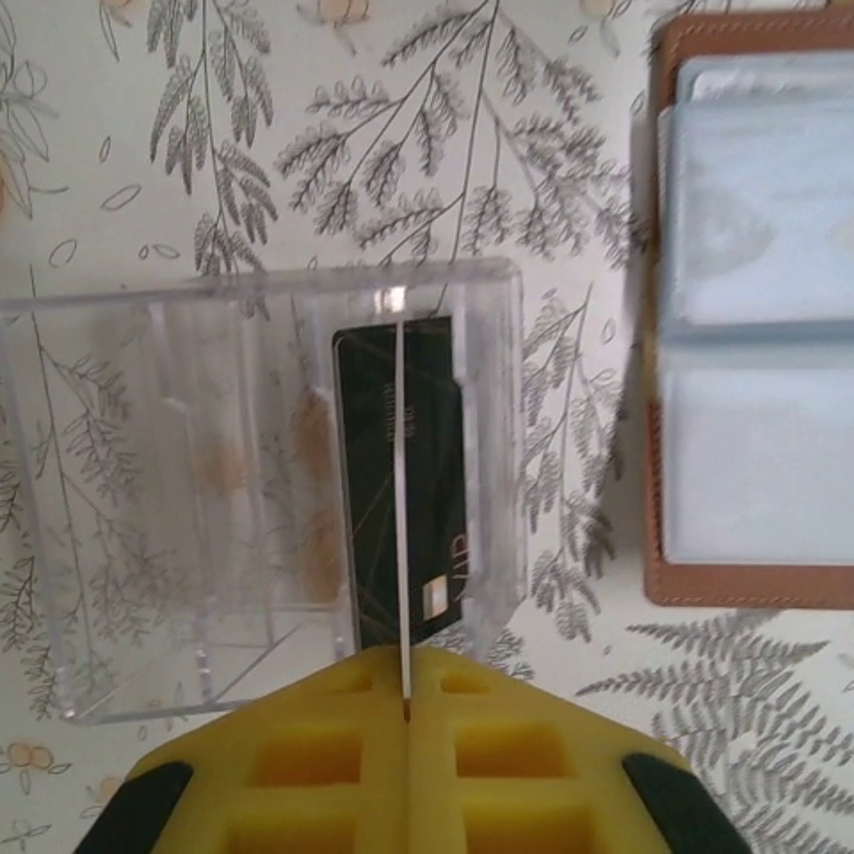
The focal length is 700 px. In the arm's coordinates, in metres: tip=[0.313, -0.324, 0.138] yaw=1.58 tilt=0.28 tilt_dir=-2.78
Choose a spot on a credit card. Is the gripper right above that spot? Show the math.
Credit card: at (435, 481)
Spot straight below the gripper: (436, 504)
Error right in the picture ≈ 0.000 m
Error up in the picture ≈ 0.006 m
Picture right, in the arm's axes = (cos(yaw), sin(yaw)) = (cos(1.58), sin(1.58)) = (-0.009, 1.000)
Picture up, in the arm's axes = (-sin(yaw), cos(yaw)) = (-1.000, -0.009)
Move = error right × picture right + error up × picture up = 0.000 × (-0.009, 1.000) + 0.006 × (-1.000, -0.009) = (-0.006, 0.000) m
New position = tip + move = (0.313, -0.324) + (-0.006, 0.000) = (0.307, -0.324) m
Length of the move = √((-0.006)² + 0.000²) = 0.006 m
Lined up (within 0.02 m)? 0.006 < 0.02, so yes
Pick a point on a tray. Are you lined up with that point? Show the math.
Tray: at (123, 516)
Spot straight below the gripper: (436, 504)
Error right in the picture ≈ -0.102 m
Error up in the picture ≈ -0.017 m
Picture right, in the arm's axes = (cos(yaw), sin(yaw)) = (cos(1.58), sin(1.58)) = (-0.009, 1.000)
Picture up, in the arm's axes = (-sin(yaw), cos(yaw)) = (-1.000, -0.009)
Move = error right × picture right + error up × picture up = -0.102 × (-0.009, 1.000) + (-0.017) × (-1.000, -0.009) = (0.018, -0.102) m
New position = tip + move = (0.313, -0.324) + (0.018, -0.102) = (0.331, -0.426) m
Length of the move = √(0.018² + (-0.102)²) = 0.104 m
Lined up (within 0.02 m)? 0.104 ≥ 0.02, so no
